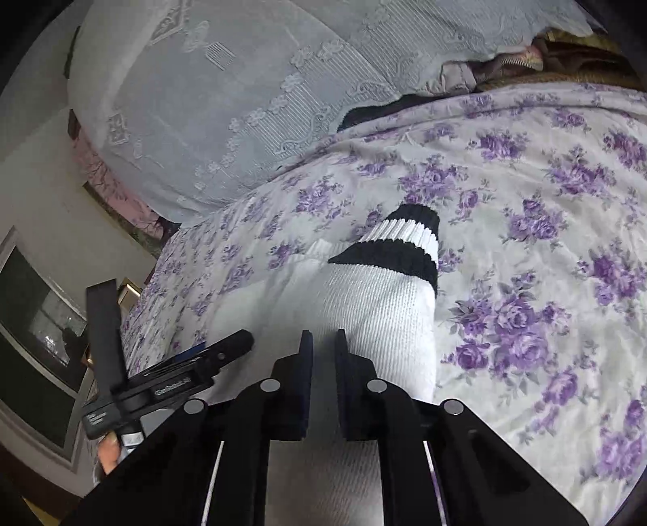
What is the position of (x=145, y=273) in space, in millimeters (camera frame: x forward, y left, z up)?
(1366, 1214, 16)

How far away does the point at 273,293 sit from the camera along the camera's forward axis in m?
0.196

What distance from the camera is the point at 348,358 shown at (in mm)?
100

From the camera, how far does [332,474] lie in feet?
0.272

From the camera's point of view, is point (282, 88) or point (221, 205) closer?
point (282, 88)

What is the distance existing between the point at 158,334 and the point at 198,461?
0.532 m

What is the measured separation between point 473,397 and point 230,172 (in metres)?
0.724

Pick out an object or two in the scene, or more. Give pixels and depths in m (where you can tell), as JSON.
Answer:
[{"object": "black-and-white striped cuff", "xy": [400, 247], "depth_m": 0.157}, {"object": "sleeve", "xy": [380, 308], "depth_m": 0.128}, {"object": "dark window", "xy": [37, 316]}]

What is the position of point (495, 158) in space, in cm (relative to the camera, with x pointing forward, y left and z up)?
(18.0, -16.3, 11.3)

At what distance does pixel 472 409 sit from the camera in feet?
0.331

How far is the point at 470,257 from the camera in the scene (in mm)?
159

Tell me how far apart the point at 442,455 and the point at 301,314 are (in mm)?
116

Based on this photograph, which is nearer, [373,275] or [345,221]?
[373,275]

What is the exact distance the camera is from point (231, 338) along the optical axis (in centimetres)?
18.3

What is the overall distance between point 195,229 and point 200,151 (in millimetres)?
319

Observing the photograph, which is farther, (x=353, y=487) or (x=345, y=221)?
(x=345, y=221)

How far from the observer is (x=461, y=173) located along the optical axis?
20.2 cm

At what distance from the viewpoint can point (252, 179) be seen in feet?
2.084
